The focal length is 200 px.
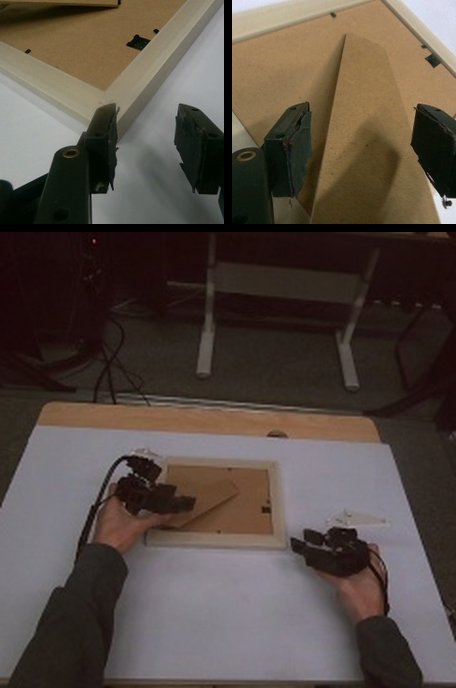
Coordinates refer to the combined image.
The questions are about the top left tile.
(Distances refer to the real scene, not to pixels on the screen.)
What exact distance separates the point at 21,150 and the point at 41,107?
0.04m

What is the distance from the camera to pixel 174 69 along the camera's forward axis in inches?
6.22

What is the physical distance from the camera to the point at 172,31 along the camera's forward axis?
0.525 feet

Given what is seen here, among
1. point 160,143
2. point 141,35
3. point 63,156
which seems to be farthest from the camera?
point 141,35

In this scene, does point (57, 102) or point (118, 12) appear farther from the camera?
point (118, 12)

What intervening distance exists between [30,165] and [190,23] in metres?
0.16

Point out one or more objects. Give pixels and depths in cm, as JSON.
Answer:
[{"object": "small black clip", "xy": [138, 43], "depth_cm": 17.1}]

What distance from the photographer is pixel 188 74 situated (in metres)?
0.16

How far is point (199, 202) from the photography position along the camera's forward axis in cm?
10.7

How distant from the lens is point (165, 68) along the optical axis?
143 mm

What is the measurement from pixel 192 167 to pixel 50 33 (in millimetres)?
195

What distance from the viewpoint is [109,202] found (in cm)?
11.9

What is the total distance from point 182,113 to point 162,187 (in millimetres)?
50

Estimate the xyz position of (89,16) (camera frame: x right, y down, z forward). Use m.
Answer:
(-0.023, -0.104, 0.222)

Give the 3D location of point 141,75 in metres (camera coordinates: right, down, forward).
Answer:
(0.020, -0.024, 0.133)

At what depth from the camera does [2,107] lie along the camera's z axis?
0.18m

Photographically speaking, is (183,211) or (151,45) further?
(151,45)

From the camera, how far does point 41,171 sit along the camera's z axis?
138 mm
